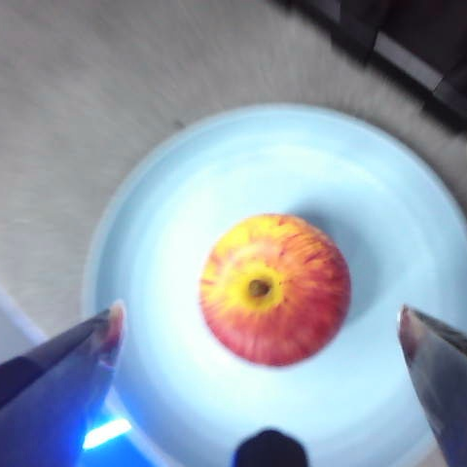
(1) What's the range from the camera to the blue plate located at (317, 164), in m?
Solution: Somewhere near 0.237 metres.
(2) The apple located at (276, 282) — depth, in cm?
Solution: Estimated at 17.2 centimetres.
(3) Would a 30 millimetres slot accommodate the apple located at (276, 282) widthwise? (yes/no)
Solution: No
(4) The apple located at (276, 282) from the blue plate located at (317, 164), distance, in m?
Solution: About 0.089 metres, straight-line.
